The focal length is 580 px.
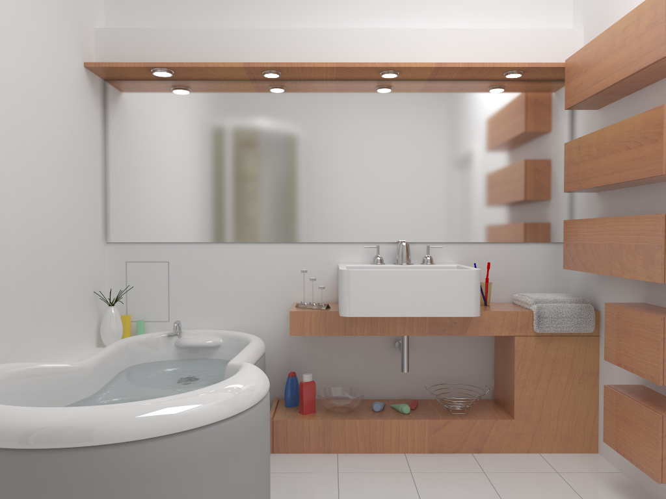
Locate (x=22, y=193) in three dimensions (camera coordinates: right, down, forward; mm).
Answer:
(-1247, -223, 2315)

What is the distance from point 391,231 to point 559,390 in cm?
117

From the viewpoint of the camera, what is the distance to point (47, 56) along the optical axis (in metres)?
2.52

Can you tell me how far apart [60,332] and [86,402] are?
1.78 ft

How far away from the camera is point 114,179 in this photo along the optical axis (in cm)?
316

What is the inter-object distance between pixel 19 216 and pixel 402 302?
5.40 ft

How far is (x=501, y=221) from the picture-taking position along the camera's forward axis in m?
3.18

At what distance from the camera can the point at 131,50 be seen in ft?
9.91

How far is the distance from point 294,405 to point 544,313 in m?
1.36

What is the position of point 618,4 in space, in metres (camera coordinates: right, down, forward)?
(1.31, -1.13, 2.65)

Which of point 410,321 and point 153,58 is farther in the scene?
point 153,58

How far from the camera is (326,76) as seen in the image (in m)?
3.07

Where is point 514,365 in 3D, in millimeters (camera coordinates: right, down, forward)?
(896, 572, 2843)

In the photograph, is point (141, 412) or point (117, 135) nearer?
point (141, 412)

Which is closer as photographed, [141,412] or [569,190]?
[141,412]

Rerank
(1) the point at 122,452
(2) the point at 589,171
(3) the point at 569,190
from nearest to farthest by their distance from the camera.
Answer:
1. (1) the point at 122,452
2. (2) the point at 589,171
3. (3) the point at 569,190

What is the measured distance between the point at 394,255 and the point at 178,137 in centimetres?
135

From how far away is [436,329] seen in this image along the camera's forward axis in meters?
2.84

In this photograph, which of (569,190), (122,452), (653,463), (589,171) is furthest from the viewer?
(569,190)

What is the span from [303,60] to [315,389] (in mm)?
1716

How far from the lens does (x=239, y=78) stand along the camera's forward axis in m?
3.12

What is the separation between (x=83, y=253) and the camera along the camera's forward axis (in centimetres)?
288

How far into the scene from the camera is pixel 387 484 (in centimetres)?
250
